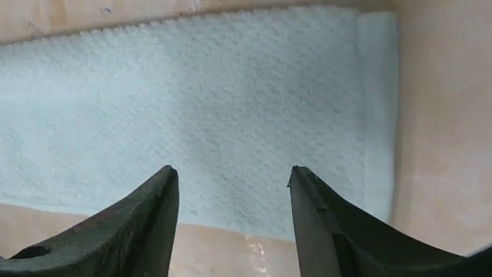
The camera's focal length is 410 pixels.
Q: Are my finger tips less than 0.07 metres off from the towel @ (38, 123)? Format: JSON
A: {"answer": false}
